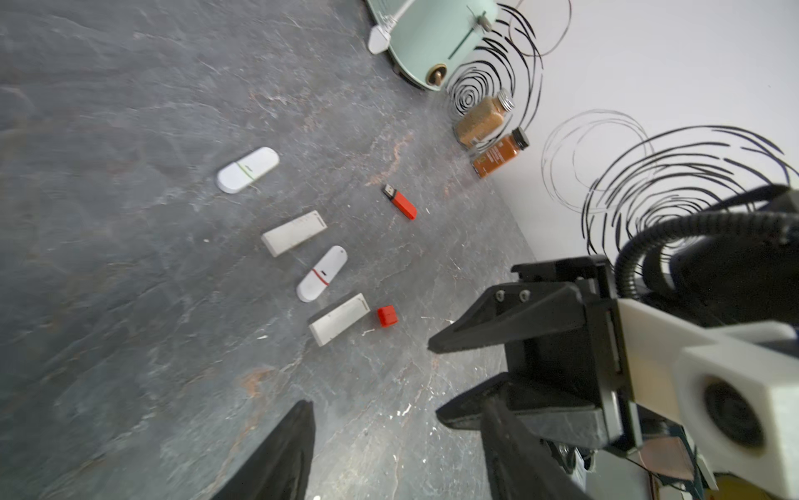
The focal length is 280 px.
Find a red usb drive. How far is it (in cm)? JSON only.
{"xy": [400, 202], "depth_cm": 35.1}
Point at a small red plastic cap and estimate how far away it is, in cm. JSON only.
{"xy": [387, 315], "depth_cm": 26.7}
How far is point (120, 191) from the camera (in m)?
0.167
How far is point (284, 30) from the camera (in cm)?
32.9
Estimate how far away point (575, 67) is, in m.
0.575
